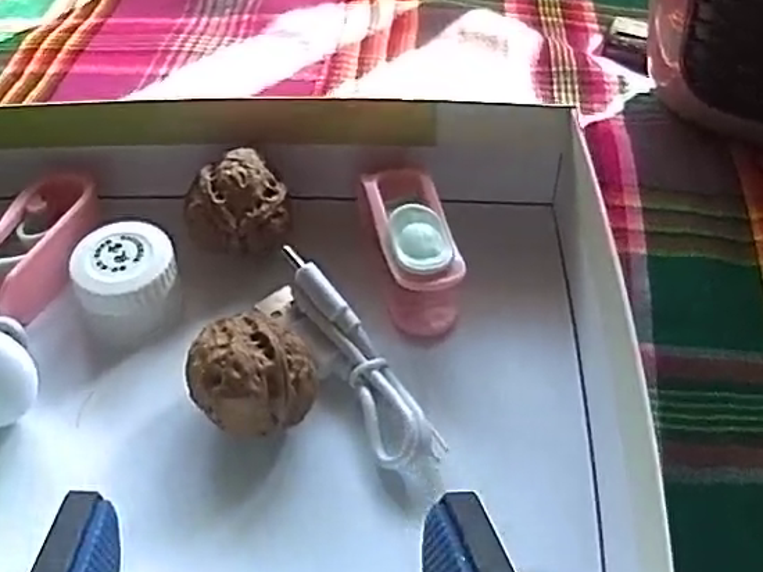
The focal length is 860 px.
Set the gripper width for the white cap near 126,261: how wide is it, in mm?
26 millimeters
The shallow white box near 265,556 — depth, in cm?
17.4 centimeters
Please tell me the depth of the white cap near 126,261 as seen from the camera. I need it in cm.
21.1 centimeters
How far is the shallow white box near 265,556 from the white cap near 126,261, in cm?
8.1 centimeters
